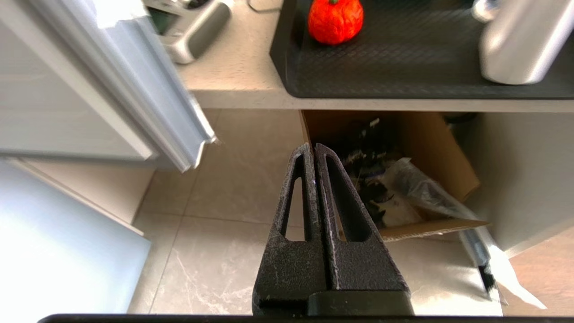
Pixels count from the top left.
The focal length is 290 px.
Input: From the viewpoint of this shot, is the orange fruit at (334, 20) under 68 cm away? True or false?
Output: True
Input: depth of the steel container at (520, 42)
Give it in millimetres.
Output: Around 315 mm.
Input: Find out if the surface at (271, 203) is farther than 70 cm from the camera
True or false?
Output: True
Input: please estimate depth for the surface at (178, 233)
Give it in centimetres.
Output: The surface at (178, 233) sits about 123.7 cm away.
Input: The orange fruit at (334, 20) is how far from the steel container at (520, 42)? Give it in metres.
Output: Approximately 0.224 m.
